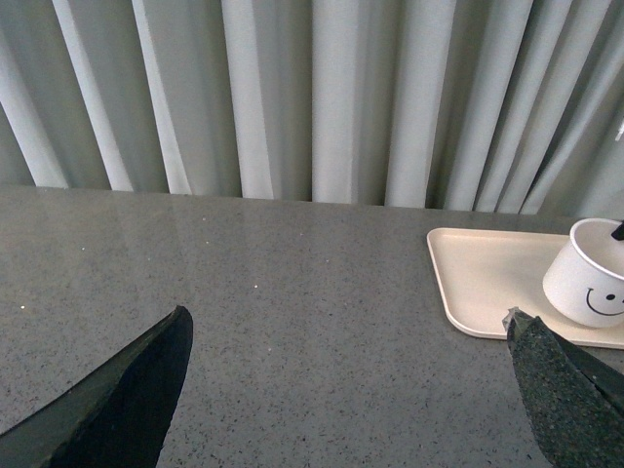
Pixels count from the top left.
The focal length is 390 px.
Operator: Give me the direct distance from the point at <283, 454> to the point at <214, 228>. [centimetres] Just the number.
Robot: 39.0
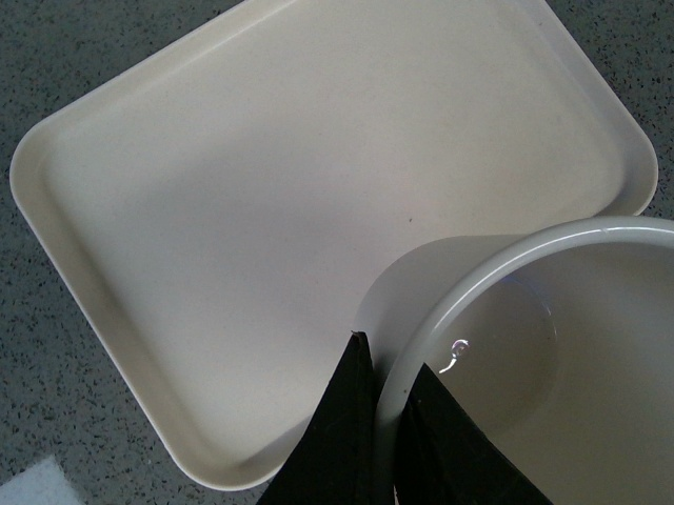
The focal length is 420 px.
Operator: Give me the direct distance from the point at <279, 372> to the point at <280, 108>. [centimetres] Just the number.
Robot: 14.4
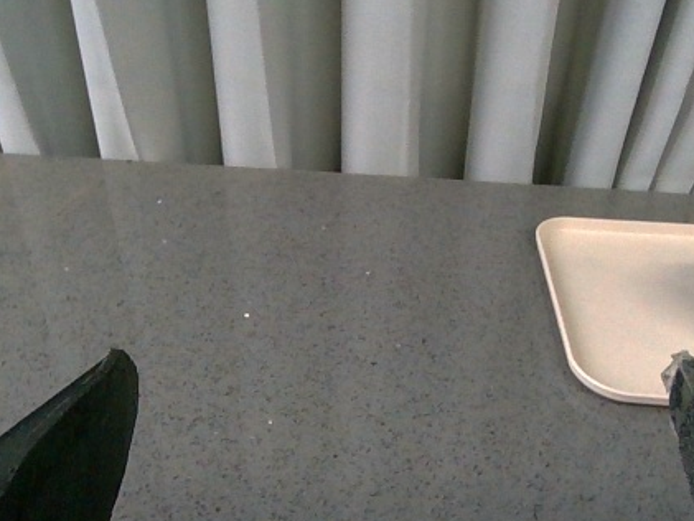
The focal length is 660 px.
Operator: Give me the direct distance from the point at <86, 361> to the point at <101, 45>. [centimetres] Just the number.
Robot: 32.6
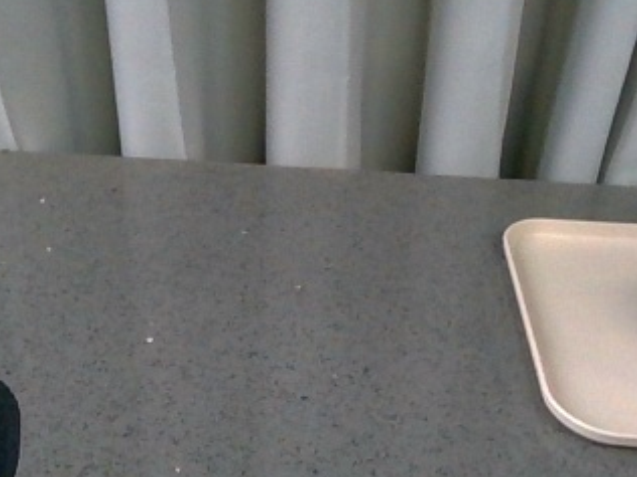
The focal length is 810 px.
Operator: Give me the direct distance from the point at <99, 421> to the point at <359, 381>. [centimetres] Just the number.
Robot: 14.6
